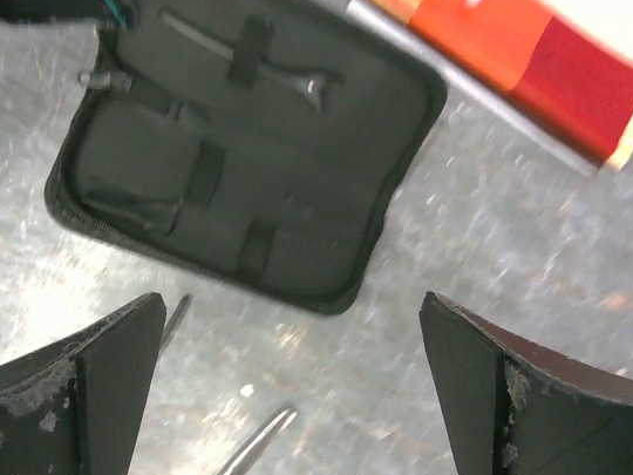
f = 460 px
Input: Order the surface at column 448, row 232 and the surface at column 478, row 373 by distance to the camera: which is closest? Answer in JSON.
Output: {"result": "surface at column 478, row 373"}
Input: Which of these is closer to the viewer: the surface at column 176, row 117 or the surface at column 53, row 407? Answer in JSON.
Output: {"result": "surface at column 53, row 407"}
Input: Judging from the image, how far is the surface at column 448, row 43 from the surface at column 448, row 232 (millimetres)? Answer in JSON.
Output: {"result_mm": 139}
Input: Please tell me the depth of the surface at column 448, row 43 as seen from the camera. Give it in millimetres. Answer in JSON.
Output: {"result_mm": 341}
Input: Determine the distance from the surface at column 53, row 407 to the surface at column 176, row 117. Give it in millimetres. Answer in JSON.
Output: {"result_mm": 253}
